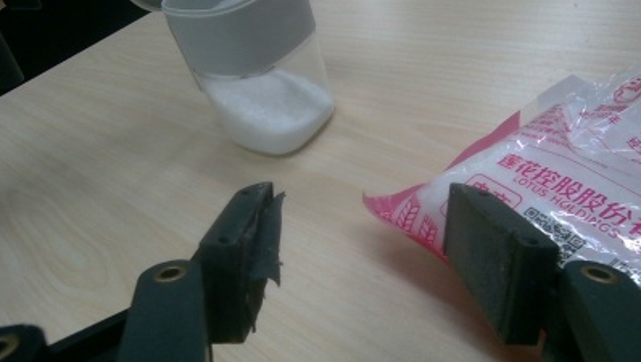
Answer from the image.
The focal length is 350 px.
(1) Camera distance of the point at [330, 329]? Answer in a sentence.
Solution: In camera coordinates, the point at [330, 329] has a depth of 0.16 m.
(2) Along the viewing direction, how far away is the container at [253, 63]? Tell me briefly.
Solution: The container at [253, 63] is at a depth of 0.20 m.
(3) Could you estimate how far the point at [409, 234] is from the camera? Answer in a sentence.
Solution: The photo places the point at [409, 234] at a depth of 0.16 m.
